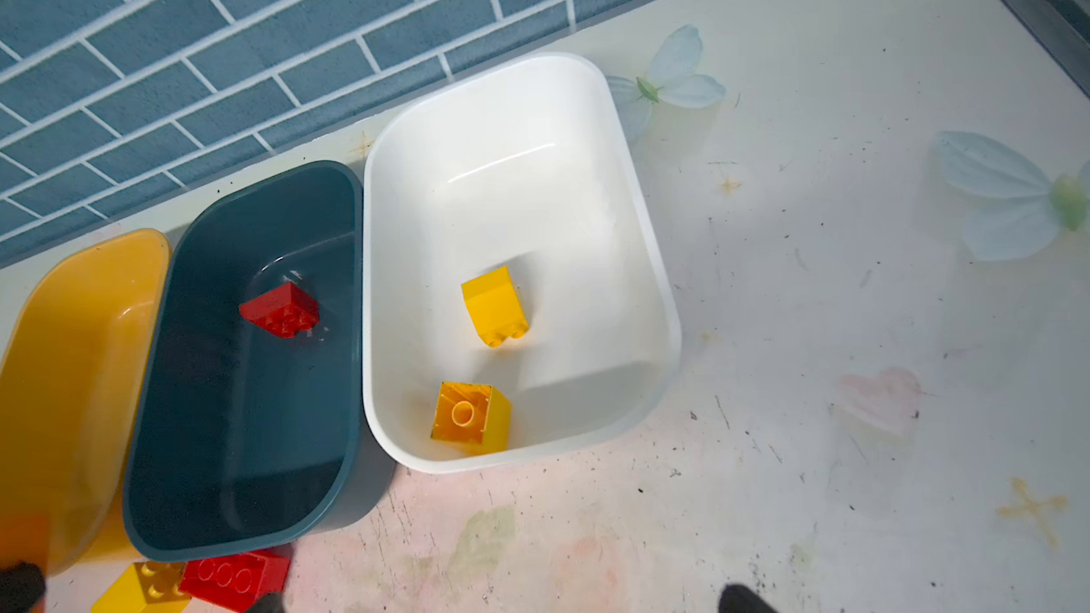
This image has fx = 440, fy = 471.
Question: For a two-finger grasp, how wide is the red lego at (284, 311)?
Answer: About 4.5 centimetres, judging by the image.

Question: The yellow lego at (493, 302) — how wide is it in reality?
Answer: It's about 3.2 centimetres across.

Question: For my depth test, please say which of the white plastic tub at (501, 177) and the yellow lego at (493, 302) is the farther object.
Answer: The white plastic tub lies farther out.

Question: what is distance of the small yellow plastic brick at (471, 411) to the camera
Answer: 24.8 centimetres, roughly.

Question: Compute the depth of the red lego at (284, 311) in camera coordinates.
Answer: About 33.0 centimetres.

